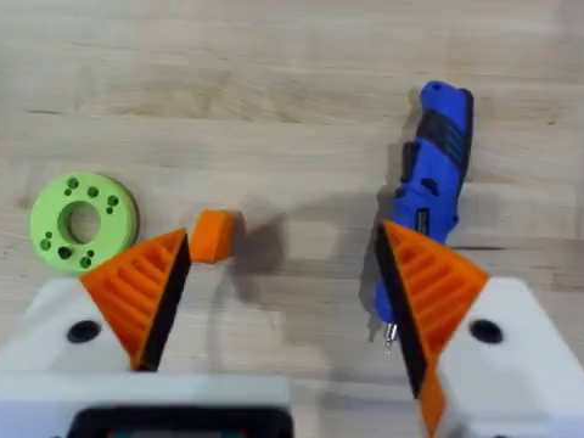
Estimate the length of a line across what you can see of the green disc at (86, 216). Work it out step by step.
Real size ~ 9.1 cm
Opposite edges: (35, 246), (128, 192)
Apparent size = sqrt((128 - 35)**2 + (246 - 192)**2) = 108 px
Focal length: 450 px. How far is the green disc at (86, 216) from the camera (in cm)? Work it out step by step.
Depth = focal length * real size / apparent size = 450 * 9.1 / 108 = 37.9 cm
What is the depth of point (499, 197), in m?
0.394
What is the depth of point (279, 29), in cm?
40.8
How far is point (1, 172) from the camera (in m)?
0.407
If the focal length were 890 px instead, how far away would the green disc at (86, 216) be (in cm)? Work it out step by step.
Depth = focal length * real size / apparent size = 890 * 9.1 / 108 = 75.0 cm
